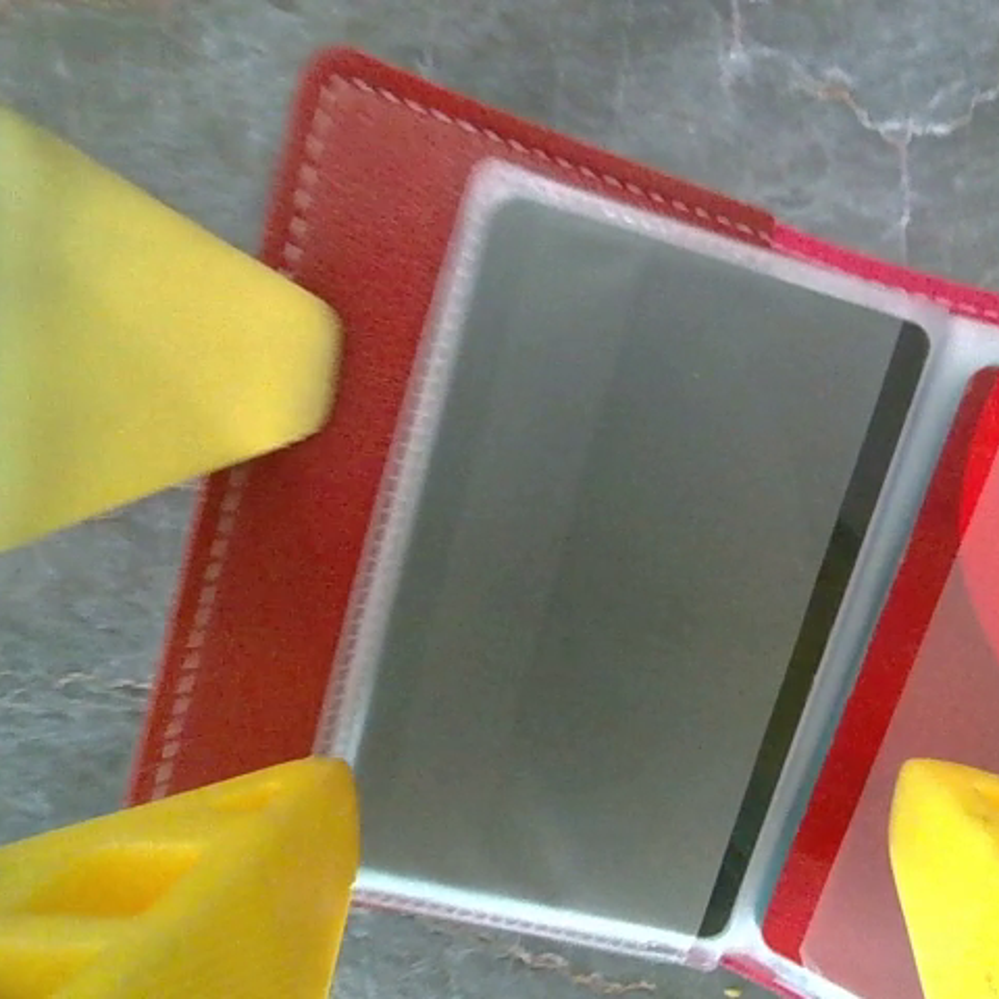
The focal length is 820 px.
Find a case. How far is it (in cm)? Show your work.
Location: (694, 515)
Edge pixels: (670, 957), (841, 249)
Size in pixels = √((841 − 670)² + (957 − 249)²) = 728 px
Real size ≈ 9.7 cm
Depth = focal length × real size ÷ size in pixels = 820 × 9.7 ÷ 728 = 10.9 cm
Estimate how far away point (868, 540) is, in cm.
10.1
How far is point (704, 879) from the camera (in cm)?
10.9
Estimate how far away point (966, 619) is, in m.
0.100
